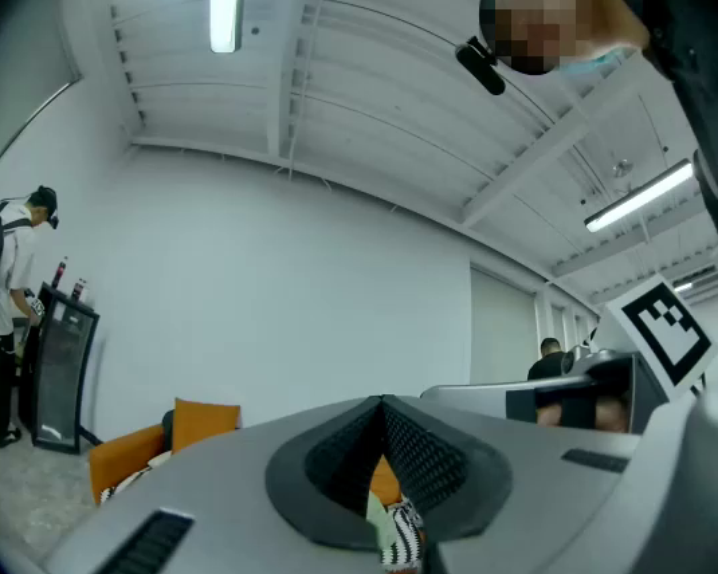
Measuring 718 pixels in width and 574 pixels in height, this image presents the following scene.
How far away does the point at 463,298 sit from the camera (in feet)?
6.388

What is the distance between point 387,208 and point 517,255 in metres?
1.847

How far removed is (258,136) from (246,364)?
1965 millimetres

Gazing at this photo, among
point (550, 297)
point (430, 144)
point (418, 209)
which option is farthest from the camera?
point (550, 297)

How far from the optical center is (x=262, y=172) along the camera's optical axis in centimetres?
175.6

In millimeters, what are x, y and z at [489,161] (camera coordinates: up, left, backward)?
(1087, -1076, -1377)

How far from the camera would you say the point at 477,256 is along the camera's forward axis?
223.6cm

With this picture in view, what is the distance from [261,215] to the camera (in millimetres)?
1600

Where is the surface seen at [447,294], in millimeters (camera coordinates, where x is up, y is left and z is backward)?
(-69, -876, -1896)

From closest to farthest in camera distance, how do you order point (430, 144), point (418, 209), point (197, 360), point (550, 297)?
point (197, 360) → point (430, 144) → point (418, 209) → point (550, 297)

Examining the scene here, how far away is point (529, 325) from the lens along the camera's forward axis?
2.475m

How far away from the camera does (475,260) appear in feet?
7.403

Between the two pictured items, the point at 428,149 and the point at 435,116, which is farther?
the point at 428,149

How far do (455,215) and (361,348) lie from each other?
5.327 feet

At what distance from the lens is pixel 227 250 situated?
1421 mm

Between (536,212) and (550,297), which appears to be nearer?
(536,212)

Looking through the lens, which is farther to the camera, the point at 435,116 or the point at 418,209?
the point at 418,209

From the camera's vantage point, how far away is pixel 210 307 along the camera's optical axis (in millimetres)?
1250

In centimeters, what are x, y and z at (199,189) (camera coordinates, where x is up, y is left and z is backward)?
(88.0, 144.4, -150.9)

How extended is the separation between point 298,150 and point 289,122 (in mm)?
270

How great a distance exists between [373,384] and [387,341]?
34.6 cm

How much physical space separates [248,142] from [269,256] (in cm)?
117.3

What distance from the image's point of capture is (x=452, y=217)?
1899mm
